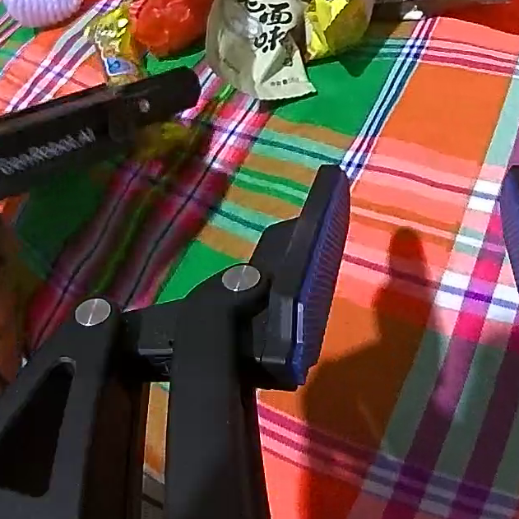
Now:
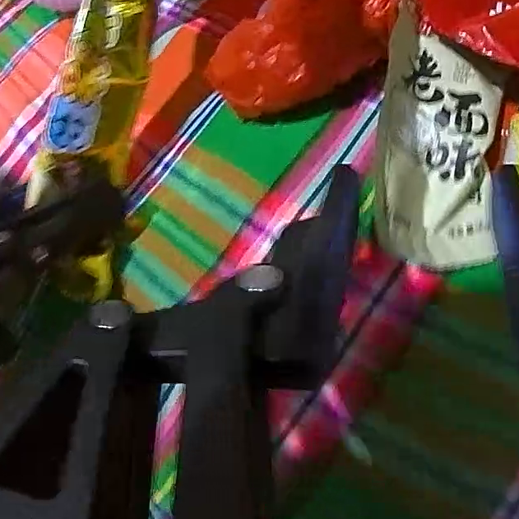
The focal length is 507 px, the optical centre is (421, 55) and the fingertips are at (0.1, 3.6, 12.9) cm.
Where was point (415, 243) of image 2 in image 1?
[247, 89]
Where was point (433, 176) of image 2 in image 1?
[258, 51]
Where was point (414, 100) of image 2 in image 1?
[245, 10]
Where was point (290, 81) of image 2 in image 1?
[182, 21]
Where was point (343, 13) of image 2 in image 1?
out of view
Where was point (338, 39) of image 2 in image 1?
out of view
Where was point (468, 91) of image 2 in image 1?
[281, 2]
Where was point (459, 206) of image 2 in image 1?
[278, 68]
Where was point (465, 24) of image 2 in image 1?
out of view
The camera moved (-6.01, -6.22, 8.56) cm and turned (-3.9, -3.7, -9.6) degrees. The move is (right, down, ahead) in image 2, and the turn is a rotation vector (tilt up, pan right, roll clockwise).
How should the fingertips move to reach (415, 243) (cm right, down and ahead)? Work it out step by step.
In image 1: (247, 89)
Lens distortion: small
Corrected for the turn = (247, 89) rotated by (3.9, 3.7, 9.6) degrees = (282, 28)
Disparity in y = 28 - 243 = -215 px
Pixels from centre = 28 - 55 = -27 px
Depth = (focal length * move down - pixels from centre * move ahead) / disparity = (507 * (-6.22) - (-27) * 8.56) / (-215) = (-3153.54 - (-231.12)) / (-215) = -2922.42 / (-215) = 13.6 cm
Right of the camera ~ -0.2 cm
Down from the camera ~ 5.3 cm
From the fingertips = (right, down, depth) - fingertips = (-0.2, 5.3, 13.6) - (0.1, 3.6, 12.9) = (-0.3, 1.7, 0.7) cm
Between the fingers? maybe
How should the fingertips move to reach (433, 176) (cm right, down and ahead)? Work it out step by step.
In image 1: (258, 51)
Lens distortion: small
Corrected for the turn = (258, 51) rotated by (3.9, 3.7, 9.6) degrees = (298, -7)
Disparity in y = -7 - 176 = -183 px
Pixels from centre = -7 - 55 = -62 px
Depth = (focal length * move down - pixels from centre * move ahead) / disparity = (507 * (-6.22) - (-62) * 8.56) / (-183) = (-3153.54 - (-530.72)) / (-183) = -2622.82 / (-183) = 14.3 cm
Right of the camera = (x - centre x) * depth / focal length = (433 - 421) * 14.3 / 507 = 0.3 cm
Down from the camera = (y - centre y) * depth / focal length = (176 - 55) * 14.3 / 507 = 3.4 cm
From the fingertips = (right, down, depth) - fingertips = (0.3, 3.4, 14.3) - (0.1, 3.6, 12.9) = (0.2, -0.2, 1.4) cm
Between the fingers? maybe
